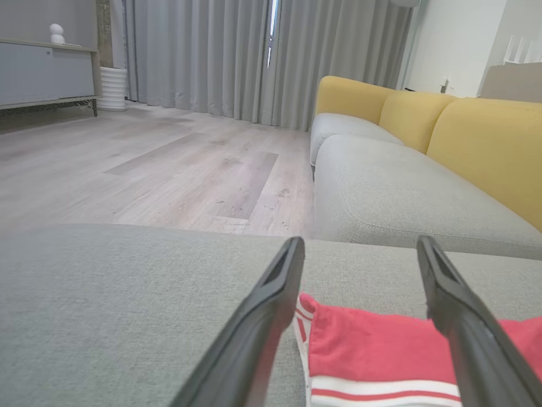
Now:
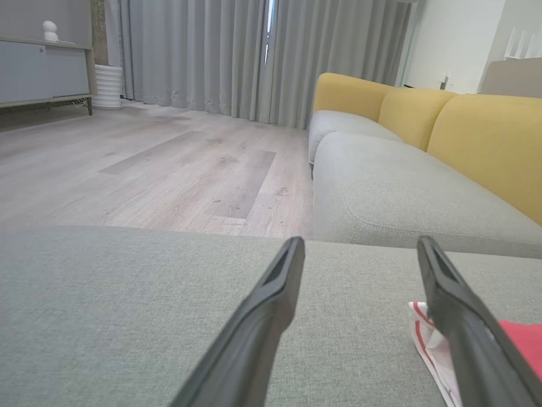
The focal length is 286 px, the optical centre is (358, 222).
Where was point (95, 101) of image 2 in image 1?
[100, 102]
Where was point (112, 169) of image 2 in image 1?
[117, 170]
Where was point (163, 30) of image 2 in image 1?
[167, 33]
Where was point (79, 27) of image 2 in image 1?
[85, 29]
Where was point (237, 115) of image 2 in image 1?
[240, 117]
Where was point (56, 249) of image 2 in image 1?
[75, 244]
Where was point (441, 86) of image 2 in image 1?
[442, 89]
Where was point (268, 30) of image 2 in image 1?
[271, 33]
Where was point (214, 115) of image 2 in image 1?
[217, 117]
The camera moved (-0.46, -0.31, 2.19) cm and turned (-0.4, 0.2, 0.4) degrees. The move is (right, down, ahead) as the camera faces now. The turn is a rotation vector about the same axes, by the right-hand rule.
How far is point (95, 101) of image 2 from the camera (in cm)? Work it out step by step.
In image 1: (100, 102)
Lens distortion: too large to triangulate
Estimated depth ≈ 230.4 cm
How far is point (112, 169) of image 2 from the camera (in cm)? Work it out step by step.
In image 1: (117, 170)
Lens distortion: too large to triangulate
Estimated depth ≈ 131.9 cm
